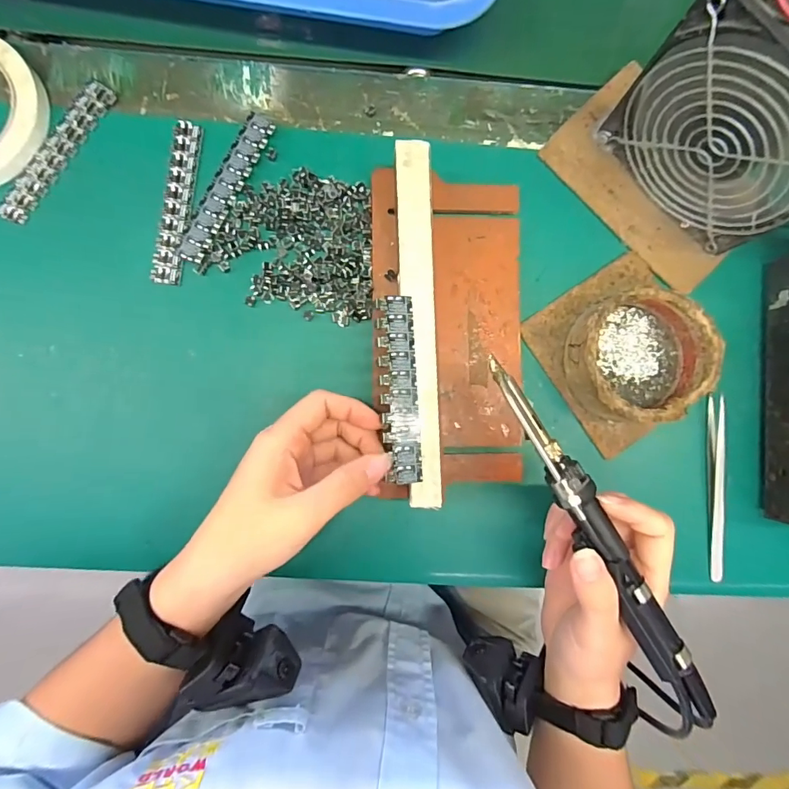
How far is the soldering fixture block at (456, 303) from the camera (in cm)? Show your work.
Endpoints: (424, 141), (431, 508)
Real size ≈ 23.4 cm
Size in pixels = √((431 - 424)² + (508 - 141)²) = 367 px
Focal length ≈ 460 px
Distance from the camera = focal length × real size / size in pixels = 460 × 23.4 / 367 = 29.3 cm
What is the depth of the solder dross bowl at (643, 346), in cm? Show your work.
Endpoints: (564, 354), (723, 354)
Real size ≈ 10.3 cm
Size in pixels = 723 - 564 = 159 px
Distance from the camera = focal length × real size / size in pixels = 460 × 10.3 / 159 = 29.8 cm
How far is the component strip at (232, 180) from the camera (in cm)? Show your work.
Endpoints: (265, 117), (184, 261)
Real size ≈ 11.0 cm
Size in pixels = √((265 - 184)² + (261 - 117)²) = 165 px
Distance from the camera = focal length × real size / size in pixels = 460 × 11.0 / 165 = 30.7 cm
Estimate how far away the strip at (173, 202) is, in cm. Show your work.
Endpoints: (191, 121), (164, 284)
Real size ≈ 11.0 cm
Size in pixels = √((191 - 164)² + (284 - 121)²) = 165 px
Distance from the camera = focal length × real size / size in pixels = 460 × 11.0 / 165 = 30.7 cm
